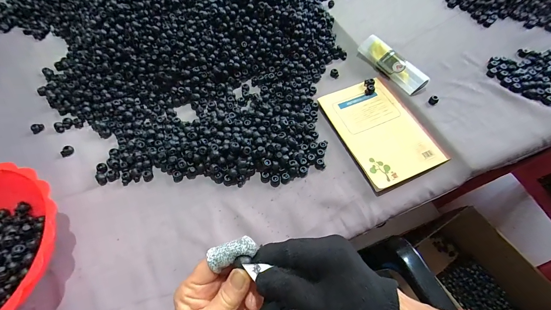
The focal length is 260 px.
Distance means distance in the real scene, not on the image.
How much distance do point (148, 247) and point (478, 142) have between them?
1.835 feet

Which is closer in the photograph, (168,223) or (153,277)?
(153,277)

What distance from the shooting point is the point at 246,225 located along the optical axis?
15.67 inches

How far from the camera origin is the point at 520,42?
0.593 meters

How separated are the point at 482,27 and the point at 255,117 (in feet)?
1.931

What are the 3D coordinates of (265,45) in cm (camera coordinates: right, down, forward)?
(-2.0, -22.9, 54.6)

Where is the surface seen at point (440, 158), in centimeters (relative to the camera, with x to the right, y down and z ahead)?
(27.9, 0.7, 44.2)

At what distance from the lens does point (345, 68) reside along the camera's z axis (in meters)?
0.564

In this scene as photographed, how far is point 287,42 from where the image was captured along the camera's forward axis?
0.550m

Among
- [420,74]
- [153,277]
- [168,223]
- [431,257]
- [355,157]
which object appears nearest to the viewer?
[153,277]

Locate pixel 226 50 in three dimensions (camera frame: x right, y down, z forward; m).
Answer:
(-0.100, -0.214, 0.534)

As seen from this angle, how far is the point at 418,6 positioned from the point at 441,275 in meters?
0.790

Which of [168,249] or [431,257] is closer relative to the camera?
[168,249]

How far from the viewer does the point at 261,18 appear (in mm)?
547

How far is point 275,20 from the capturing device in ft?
1.800

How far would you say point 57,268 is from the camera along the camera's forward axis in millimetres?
366

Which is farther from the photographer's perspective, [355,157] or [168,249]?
[355,157]

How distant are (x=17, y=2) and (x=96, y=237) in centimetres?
70.0

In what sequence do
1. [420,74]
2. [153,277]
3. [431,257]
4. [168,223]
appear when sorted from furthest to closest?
[431,257] → [420,74] → [168,223] → [153,277]

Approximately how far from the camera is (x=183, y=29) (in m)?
0.532

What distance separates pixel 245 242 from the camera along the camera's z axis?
0.750 feet

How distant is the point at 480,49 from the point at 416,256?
0.470 m

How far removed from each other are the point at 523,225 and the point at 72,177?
1456 mm
